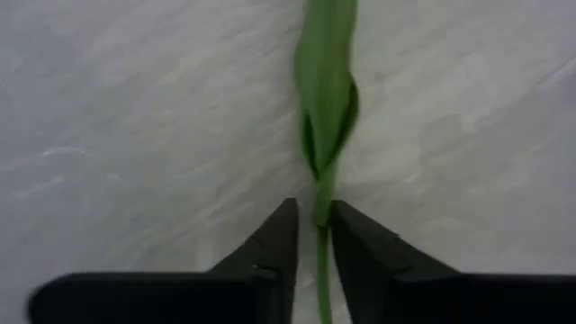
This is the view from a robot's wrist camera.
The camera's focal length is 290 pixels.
Can you measure the point at (x=460, y=65) to the bare stem seen at (x=321, y=216) (cm)? Just the number.
Answer: 7.9
How far from the point at (x=116, y=104) is the folded leaf seen at (x=328, y=90) (cm)? Just the number.
Answer: 7.6
Distance of the bare stem seen at (x=321, y=216) from camera < 7.1 centimeters? (yes/no)
Answer: no
What's the distance to the folded leaf seen at (x=328, y=90) from the camera position (cm)? Just the number.
Answer: 10.1
Is the point at (x=292, y=118) out past 5 centimeters from the camera? (yes/no)
Answer: yes
How far from the camera would you say the point at (x=116, y=104) is (cm)? Just the number.
Answer: 10.4
Estimate the distance between the camera and the point at (x=119, y=41). I need it in cm. Just the number.
Answer: 10.3
Where along the depth axis is the point at (x=142, y=52), counting from the camera (cm)? Just the number.
Answer: 10.4
